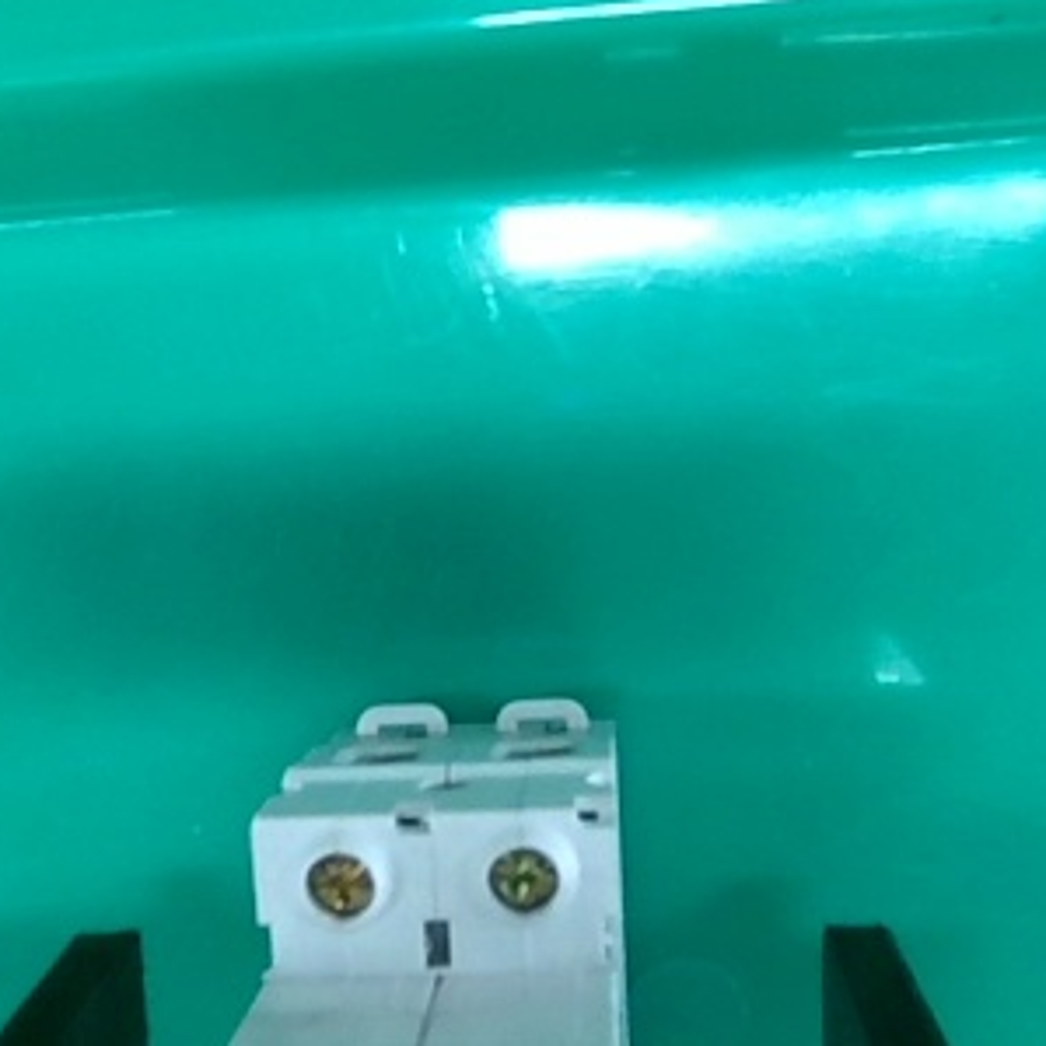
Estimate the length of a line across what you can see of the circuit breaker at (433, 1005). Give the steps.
Physical size ≈ 3.5 cm
Opposite edges: (253, 1005), (624, 1005)
Apparent size = 624 - 253 = 371 px
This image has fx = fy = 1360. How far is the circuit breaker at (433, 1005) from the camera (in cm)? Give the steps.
Depth = focal length · physical size / apparent size = 1360 · 3.5 / 371 = 12.8 cm
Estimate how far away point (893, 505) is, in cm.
16.9
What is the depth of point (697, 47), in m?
0.143
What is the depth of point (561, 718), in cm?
16.9
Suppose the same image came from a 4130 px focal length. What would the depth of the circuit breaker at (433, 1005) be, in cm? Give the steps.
Depth = focal length · physical size / apparent size = 4130 · 3.5 / 371 = 39.0 cm
